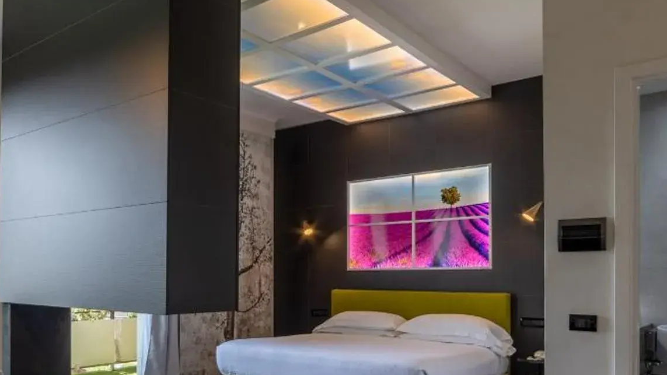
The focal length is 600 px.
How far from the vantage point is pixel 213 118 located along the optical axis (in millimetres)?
2832

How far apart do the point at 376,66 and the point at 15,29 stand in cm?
282

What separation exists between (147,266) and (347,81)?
10.8 ft

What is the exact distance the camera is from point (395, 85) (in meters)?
5.74

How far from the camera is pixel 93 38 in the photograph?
9.59 ft

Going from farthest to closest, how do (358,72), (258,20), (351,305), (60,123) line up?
(351,305), (358,72), (258,20), (60,123)

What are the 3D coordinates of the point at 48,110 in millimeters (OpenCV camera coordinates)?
(-1571, -445, 3122)

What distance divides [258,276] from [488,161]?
2579 mm

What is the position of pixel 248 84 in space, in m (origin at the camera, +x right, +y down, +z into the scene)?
(-0.78, -0.88, 5.34)

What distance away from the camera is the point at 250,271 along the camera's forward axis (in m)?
6.66

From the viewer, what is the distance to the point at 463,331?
5475mm

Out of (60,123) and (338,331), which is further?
(338,331)

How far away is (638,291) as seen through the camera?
131 inches

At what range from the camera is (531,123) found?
6075mm

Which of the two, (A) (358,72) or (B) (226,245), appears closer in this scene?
(B) (226,245)

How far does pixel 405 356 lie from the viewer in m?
4.53

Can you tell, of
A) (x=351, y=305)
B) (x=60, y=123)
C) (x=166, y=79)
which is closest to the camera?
(x=166, y=79)

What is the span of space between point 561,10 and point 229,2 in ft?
5.79

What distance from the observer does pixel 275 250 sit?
7154mm

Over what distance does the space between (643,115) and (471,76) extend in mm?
1629

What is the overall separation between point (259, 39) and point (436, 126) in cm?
264

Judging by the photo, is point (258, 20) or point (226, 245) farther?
point (258, 20)

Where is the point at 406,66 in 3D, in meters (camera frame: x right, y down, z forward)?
(0.50, -0.93, 5.30)
